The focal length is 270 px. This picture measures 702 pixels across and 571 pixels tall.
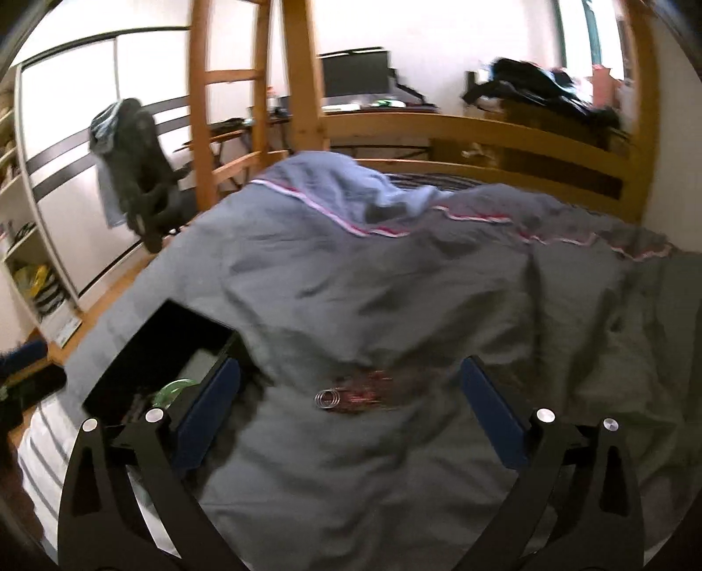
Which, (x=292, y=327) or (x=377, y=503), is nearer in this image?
(x=377, y=503)

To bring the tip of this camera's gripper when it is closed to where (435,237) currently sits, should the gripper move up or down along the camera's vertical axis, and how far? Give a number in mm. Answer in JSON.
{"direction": "up", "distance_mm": 102}

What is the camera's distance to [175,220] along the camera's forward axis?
1.164 metres

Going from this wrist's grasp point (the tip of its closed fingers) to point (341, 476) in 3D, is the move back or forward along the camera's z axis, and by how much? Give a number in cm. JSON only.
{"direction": "forward", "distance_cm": 5.7}

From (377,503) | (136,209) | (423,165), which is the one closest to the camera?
(377,503)

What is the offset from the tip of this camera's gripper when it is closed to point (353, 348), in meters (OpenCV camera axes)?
(0.001, 0.029, 0.144)

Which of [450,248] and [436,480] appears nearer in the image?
[436,480]

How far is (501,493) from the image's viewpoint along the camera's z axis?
13.6 centimetres

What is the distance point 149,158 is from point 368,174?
1.152 meters

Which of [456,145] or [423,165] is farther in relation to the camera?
[456,145]

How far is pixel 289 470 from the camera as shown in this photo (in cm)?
18.7

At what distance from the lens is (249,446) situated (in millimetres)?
202

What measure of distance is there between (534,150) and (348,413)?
77.8cm

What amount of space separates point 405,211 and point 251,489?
470mm

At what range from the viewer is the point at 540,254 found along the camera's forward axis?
1.132 ft

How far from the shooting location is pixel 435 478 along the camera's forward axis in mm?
167

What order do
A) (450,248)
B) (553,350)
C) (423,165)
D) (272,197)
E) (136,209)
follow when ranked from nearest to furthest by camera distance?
(553,350), (450,248), (272,197), (423,165), (136,209)

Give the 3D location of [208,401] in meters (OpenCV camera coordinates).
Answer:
(-0.050, 0.041, 0.079)

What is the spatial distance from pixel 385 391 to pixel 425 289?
0.434 feet

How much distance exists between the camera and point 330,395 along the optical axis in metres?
0.250

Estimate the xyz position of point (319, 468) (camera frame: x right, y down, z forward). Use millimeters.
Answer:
(-27, 155, 191)

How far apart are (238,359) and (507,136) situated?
78.4cm

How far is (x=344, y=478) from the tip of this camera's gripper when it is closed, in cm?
13.6

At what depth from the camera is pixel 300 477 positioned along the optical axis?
0.182 meters

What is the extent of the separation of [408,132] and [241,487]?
2.652 feet

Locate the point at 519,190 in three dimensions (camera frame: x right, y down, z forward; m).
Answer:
(0.356, -0.199, 0.472)

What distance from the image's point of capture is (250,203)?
426 mm
